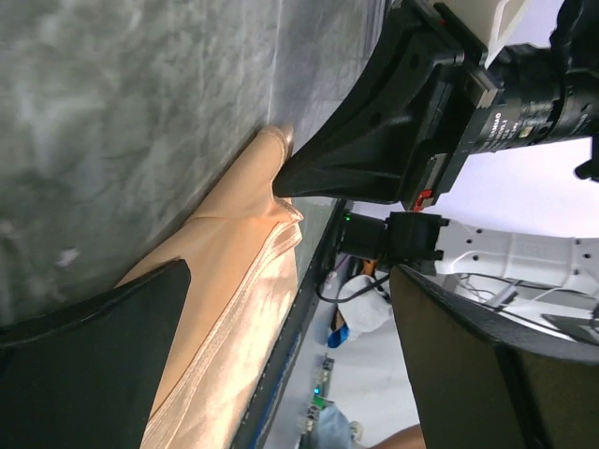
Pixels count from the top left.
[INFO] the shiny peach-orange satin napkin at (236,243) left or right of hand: left
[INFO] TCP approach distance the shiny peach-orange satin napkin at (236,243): 3.6 centimetres
